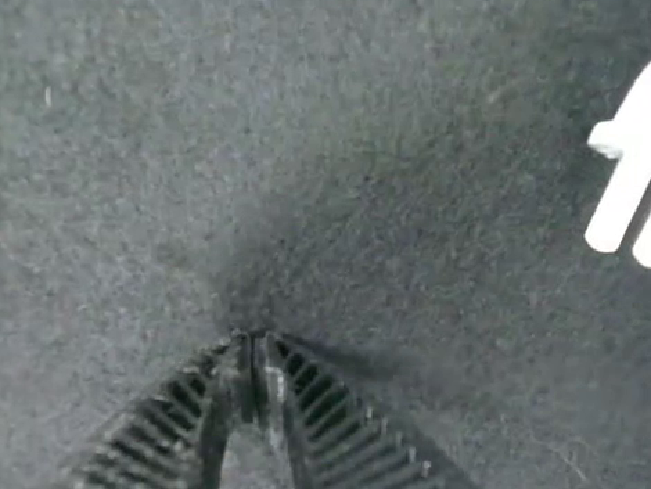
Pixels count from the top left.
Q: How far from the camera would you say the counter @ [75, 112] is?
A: ~10.7 cm
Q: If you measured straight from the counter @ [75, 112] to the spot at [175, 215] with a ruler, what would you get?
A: ~2.4 cm
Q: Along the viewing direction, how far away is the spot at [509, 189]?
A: ~11.2 cm
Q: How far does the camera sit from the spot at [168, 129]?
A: ~10.7 cm
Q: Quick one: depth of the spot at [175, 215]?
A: ~11.2 cm
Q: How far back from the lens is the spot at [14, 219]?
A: ~11.2 cm
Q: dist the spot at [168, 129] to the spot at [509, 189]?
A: ~6.0 cm
